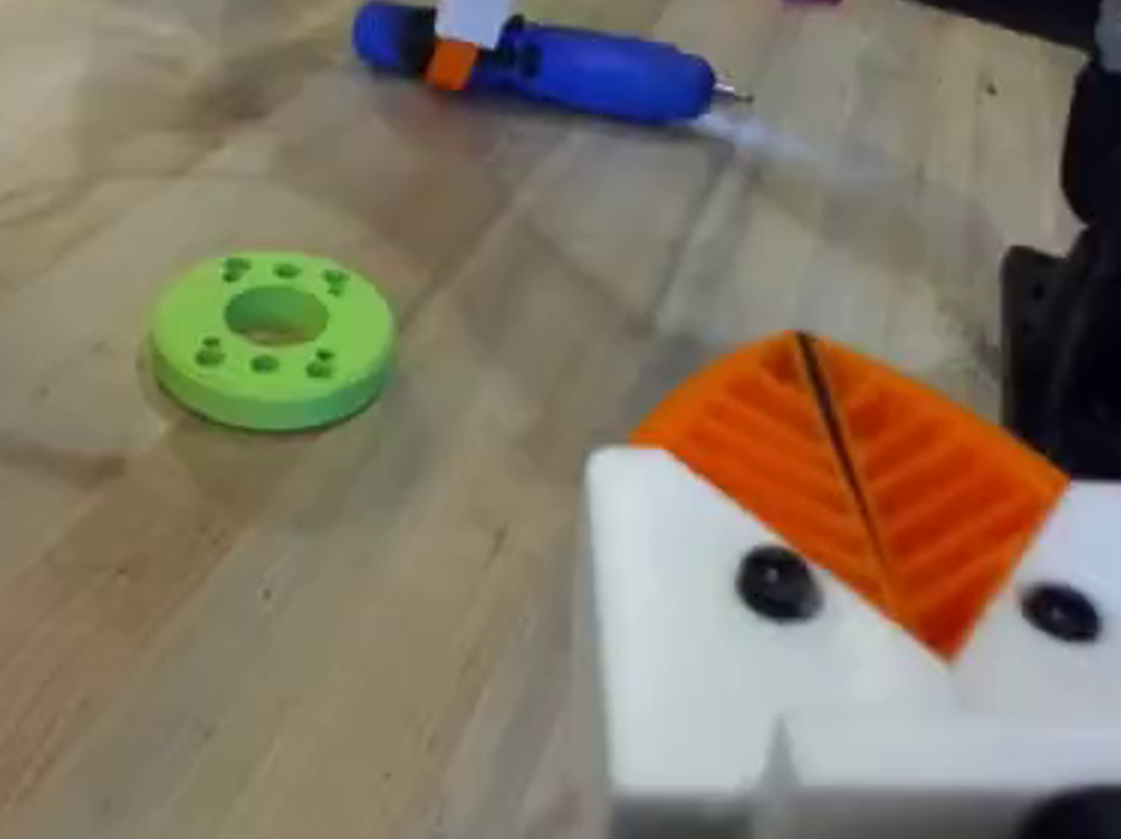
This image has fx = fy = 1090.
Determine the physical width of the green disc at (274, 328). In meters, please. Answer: Roughly 0.085 m.
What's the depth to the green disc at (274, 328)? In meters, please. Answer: Roughly 0.424 m.
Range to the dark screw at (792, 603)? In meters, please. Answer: Roughly 0.107 m.
